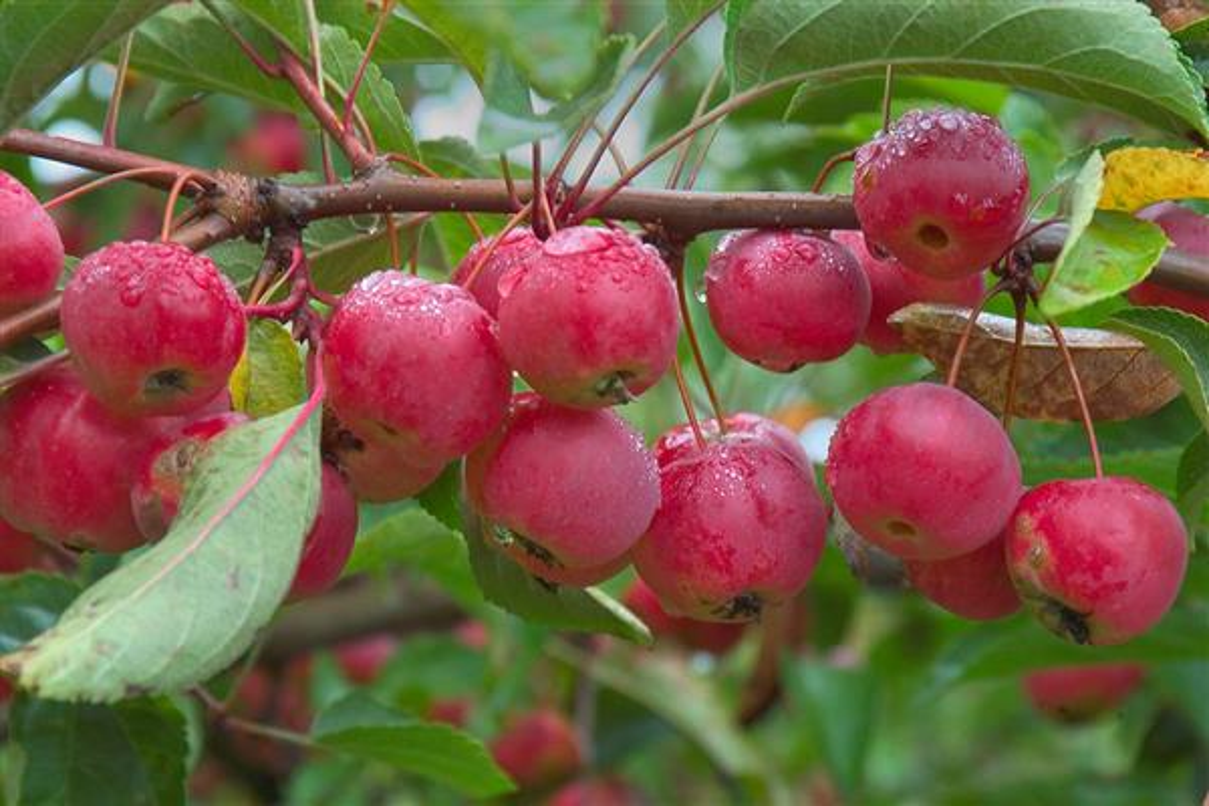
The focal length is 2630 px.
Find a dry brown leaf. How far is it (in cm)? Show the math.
Pixel: (1040, 365)
Opposite edges: (891, 323), (1175, 395)
Apparent span = sqrt((1175 - 891)**2 + (395 - 323)**2) = 293 px
Actual span ~ 5.0 cm
Distance from the camera = focal length * actual span / apparent span = 2630 * 5.0 / 293 = 44.9 cm
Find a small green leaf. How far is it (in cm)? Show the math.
Pixel: (410, 746)
Opposite edges: (319, 714), (514, 786)
Apparent span = sqrt((514 - 319)**2 + (786 - 714)**2) = 208 px
Actual span ~ 4.2 cm
Distance from the camera = focal length * actual span / apparent span = 2630 * 4.2 / 208 = 53.1 cm
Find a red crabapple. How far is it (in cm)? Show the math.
Pixel: (732, 530)
Opposite edges: (663, 605), (796, 464)
Apparent span = sqrt((796 - 663)**2 + (605 - 464)**2) = 194 px
Actual span ~ 3.1 cm
Distance from the camera = focal length * actual span / apparent span = 2630 * 3.1 / 194 = 42.0 cm
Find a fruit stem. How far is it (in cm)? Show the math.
Pixel: (692, 331)
Opposite edges: (672, 244), (720, 432)
Apparent span = sqrt((720 - 672)**2 + (432 - 244)**2) = 194 px
Actual span ~ 3.2 cm
Distance from the camera = focal length * actual span / apparent span = 2630 * 3.2 / 194 = 43.4 cm
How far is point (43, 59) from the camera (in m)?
0.396
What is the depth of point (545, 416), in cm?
40.8
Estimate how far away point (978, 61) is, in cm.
41.1
